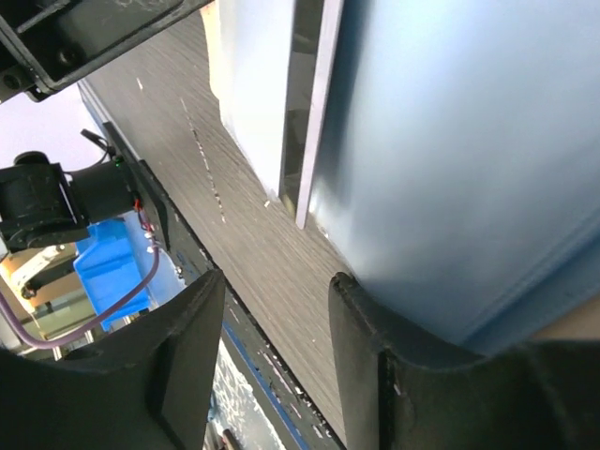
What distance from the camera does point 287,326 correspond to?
225 millimetres

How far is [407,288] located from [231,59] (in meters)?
0.097

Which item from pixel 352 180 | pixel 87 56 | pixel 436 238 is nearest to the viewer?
pixel 436 238

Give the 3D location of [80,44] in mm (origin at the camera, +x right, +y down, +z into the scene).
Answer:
(-85, -70, 153)

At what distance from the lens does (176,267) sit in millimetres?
417

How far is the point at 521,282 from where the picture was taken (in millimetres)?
85

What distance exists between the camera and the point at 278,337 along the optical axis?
246 millimetres

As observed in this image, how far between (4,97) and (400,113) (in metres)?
0.147

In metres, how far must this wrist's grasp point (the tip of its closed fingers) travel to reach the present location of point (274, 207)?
0.043

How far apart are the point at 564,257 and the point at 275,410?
276mm

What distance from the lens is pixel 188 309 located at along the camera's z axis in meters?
0.099

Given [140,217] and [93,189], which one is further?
[140,217]

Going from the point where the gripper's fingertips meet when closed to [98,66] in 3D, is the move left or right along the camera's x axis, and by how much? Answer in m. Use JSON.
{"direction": "left", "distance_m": 0.071}

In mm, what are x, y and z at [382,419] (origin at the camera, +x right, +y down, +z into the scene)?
(14, 33, 68)

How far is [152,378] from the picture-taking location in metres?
0.064

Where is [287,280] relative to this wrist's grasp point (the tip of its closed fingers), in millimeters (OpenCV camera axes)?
(3, 7, 50)

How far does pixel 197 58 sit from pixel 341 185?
11.3cm

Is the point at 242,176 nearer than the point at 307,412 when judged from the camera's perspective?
Yes

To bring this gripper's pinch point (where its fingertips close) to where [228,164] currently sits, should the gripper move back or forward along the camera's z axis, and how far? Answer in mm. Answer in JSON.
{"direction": "forward", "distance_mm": 60}

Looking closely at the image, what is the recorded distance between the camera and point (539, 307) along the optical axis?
0.276 feet

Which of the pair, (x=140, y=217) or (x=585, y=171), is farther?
(x=140, y=217)

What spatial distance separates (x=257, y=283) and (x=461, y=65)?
18.3 cm

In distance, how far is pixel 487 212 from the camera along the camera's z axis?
86 mm

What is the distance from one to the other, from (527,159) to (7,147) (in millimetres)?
749

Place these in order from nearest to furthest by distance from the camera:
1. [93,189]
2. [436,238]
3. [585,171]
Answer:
1. [585,171]
2. [436,238]
3. [93,189]

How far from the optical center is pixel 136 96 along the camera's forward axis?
331 millimetres

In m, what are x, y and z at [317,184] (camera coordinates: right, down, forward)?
(0.006, -0.014, 0.140)
